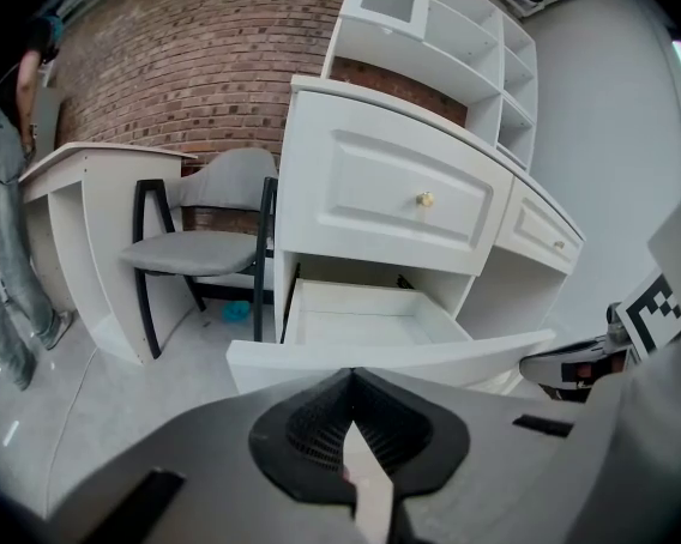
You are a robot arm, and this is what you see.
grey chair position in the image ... (x=203, y=246)
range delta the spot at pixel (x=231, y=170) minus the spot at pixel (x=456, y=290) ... 25.8 centimeters.
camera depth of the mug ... Mug not found.
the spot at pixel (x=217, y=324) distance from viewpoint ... 75.0 centimeters.
